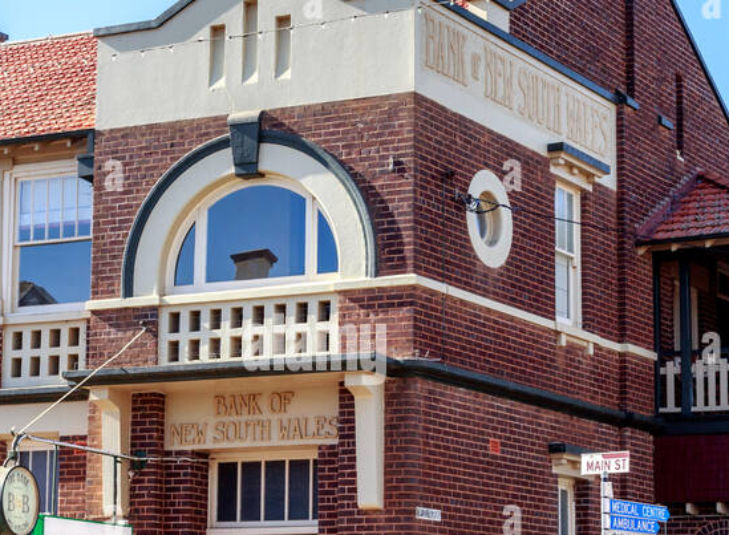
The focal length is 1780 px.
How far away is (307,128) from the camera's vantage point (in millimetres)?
19599

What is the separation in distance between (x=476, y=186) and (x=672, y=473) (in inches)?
204

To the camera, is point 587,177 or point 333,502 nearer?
point 333,502

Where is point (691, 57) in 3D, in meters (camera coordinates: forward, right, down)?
(26.80, 4.83, -3.09)

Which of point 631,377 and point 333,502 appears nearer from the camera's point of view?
point 333,502

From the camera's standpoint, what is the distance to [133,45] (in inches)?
820

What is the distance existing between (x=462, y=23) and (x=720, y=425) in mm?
6368

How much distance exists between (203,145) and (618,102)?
6.35 meters

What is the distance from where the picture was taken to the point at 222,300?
63.9 feet

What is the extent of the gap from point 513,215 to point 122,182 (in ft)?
14.8

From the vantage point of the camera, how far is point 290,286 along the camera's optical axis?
1925 cm

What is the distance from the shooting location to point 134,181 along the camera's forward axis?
20.4m

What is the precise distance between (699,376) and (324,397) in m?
6.42

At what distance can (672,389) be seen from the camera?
23382mm

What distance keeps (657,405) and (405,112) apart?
6442 mm

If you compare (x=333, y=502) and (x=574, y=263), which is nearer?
(x=333, y=502)

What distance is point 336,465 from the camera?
61.7 feet

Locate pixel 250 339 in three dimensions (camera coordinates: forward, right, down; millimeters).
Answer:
(19223, -1236, 775)

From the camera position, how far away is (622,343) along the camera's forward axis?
2285cm

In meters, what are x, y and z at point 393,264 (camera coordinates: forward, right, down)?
(18.80, 0.31, -0.03)

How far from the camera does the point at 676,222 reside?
2362cm
